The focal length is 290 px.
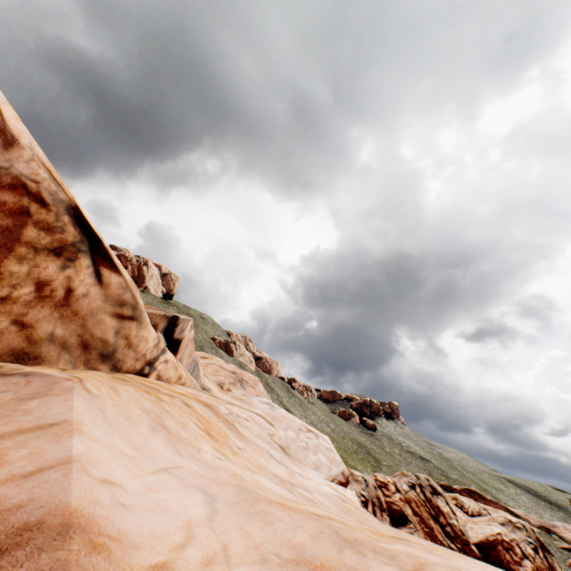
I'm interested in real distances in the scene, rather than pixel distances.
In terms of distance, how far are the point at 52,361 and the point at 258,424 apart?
5.64 m

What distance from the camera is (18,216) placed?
18.0ft

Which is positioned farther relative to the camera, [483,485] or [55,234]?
[483,485]

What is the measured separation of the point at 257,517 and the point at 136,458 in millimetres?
1626

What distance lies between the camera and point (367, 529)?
4.09 m

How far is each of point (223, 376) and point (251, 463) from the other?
66.7 feet

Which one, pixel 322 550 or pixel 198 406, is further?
pixel 198 406

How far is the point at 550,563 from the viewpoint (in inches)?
1654

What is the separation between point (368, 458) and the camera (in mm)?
66750

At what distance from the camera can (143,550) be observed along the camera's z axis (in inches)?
79.5

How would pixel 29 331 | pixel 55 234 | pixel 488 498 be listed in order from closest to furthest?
pixel 29 331 → pixel 55 234 → pixel 488 498

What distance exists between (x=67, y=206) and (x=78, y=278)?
63.0 inches

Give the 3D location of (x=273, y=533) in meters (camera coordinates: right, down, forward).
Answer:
(-0.11, 2.34, 2.68)

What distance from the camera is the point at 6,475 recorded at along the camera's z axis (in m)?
2.14

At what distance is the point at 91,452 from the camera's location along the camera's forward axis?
2.66 meters

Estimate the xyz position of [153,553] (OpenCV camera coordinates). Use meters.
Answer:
(-0.93, 1.89, 2.02)

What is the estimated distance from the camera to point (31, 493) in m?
1.96

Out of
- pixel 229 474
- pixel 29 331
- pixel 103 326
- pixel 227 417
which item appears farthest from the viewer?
pixel 227 417

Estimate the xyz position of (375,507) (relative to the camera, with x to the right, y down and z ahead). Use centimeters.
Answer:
(1141, 2822, 3634)

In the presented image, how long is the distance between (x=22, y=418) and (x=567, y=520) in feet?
370

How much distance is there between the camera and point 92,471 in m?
2.39

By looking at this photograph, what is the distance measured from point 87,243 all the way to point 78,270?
2.34ft

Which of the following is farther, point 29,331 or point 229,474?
point 29,331
